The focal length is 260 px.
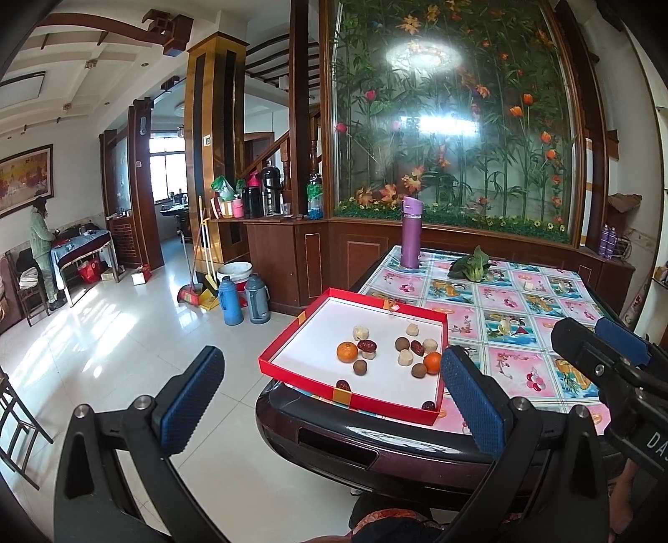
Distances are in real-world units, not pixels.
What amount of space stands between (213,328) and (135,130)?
295.8 cm

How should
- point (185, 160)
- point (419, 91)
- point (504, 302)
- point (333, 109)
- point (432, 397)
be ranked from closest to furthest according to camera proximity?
point (432, 397) < point (504, 302) < point (419, 91) < point (333, 109) < point (185, 160)

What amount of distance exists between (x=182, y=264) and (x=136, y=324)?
1.590 meters

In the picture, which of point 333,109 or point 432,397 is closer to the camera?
point 432,397

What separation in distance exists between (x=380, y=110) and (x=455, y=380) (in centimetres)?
173.2

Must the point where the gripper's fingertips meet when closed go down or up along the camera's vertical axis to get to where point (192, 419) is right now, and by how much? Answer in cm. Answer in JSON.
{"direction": "down", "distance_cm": 1.9}

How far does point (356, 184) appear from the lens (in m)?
1.656

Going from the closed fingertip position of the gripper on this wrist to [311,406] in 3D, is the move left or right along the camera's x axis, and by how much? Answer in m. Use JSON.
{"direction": "left", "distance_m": 0.025}

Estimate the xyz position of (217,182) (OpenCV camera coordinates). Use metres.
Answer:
(-0.903, -0.733, 1.803)

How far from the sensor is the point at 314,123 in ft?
5.619

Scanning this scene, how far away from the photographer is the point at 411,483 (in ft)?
0.708

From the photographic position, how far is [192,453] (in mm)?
809

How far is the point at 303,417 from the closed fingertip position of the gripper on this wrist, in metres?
0.223

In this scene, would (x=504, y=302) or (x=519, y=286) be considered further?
(x=519, y=286)

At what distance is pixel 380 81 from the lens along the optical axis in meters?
1.311

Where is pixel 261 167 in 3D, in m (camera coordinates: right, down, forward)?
(-0.606, -0.938, 2.039)

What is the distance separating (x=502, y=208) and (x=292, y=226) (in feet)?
4.575

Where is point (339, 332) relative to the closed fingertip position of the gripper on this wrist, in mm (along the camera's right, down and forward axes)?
(15, 69, 328)

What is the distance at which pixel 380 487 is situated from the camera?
242mm

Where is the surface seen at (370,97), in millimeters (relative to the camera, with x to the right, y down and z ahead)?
(258, -1168, 1378)

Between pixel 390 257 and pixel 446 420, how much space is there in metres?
0.630

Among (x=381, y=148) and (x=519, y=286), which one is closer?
(x=519, y=286)

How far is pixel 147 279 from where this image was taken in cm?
267.0

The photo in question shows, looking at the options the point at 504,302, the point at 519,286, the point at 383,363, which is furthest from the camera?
the point at 519,286

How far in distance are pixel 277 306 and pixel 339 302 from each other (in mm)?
1499

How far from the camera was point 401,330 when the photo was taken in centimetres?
46.6

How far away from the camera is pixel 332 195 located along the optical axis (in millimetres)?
1702
